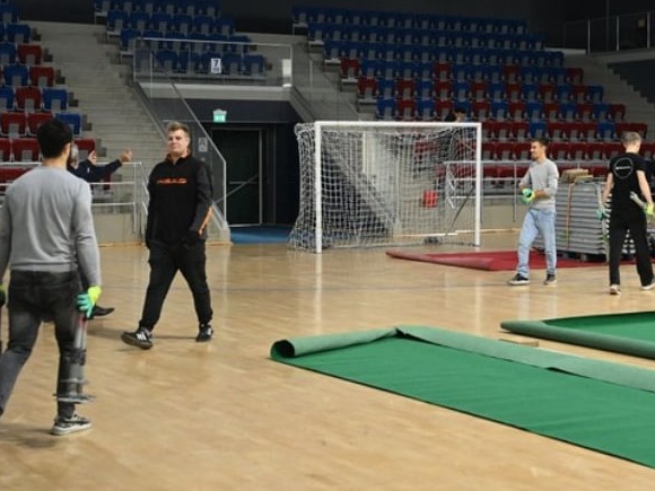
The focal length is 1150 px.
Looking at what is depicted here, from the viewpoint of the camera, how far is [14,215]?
595 centimetres

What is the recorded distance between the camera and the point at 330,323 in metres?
10.4

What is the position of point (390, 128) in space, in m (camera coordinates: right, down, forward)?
(1.18, -2.22, 21.64)

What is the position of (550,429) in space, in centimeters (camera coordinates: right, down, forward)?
(121, 100, 626)

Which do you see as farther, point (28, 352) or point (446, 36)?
point (446, 36)

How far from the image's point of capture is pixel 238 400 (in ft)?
23.5

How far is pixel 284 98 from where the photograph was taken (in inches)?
965

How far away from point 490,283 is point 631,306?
2.35 m

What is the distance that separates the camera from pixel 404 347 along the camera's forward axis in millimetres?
8848

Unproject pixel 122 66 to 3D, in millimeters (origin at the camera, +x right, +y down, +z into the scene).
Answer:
(-4396, -3852, 24431)

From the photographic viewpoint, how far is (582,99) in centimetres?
2950

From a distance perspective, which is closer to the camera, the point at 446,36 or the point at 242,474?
the point at 242,474

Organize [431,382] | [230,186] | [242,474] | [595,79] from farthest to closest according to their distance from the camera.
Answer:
[595,79] → [230,186] → [431,382] → [242,474]

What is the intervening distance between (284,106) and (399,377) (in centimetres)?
1738

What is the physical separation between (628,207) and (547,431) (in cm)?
681

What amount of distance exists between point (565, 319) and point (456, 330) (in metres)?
1.00

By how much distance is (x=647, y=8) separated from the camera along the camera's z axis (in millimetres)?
30933

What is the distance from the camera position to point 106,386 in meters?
7.58

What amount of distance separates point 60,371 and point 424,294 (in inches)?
269

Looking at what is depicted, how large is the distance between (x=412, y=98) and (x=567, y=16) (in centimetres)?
878

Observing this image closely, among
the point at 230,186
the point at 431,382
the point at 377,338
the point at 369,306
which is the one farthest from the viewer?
the point at 230,186

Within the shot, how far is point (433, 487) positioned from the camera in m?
5.27

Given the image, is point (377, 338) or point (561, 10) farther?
point (561, 10)
